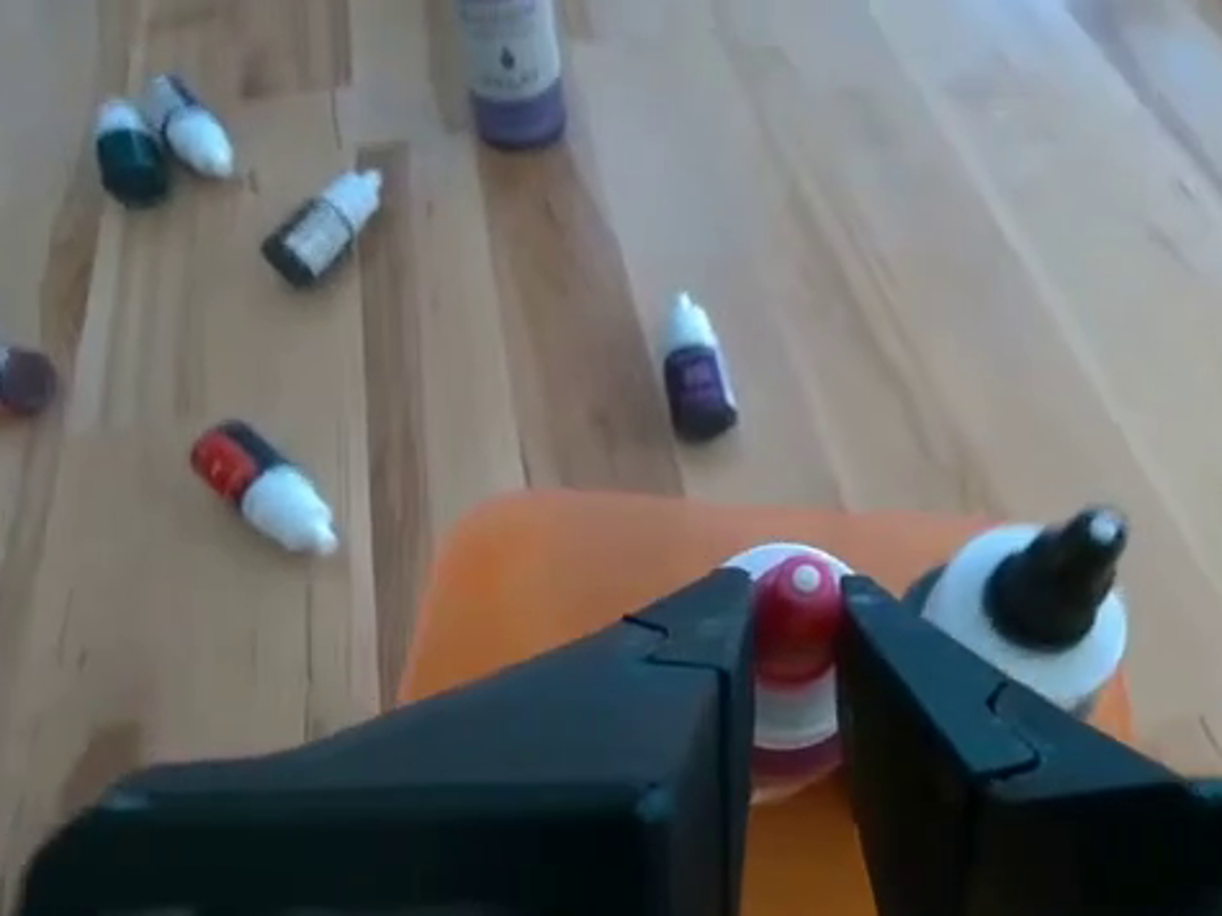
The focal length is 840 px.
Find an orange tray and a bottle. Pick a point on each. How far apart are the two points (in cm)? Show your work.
Orange tray: at (559, 562), depth: about 22.5 cm
Bottle: at (526, 75), depth: about 29.3 cm
Difference in the image plane: about 16.5 cm
Depth difference = 29.3 - 22.5 = 6.8 cm
Total distance = sqrt(difference in the image plane^2 + depth difference^2) = sqrt(16.5^2 + 6.8^2) = 17.8 cm
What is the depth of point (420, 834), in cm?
3.5
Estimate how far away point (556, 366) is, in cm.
26.5
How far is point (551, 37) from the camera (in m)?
0.294
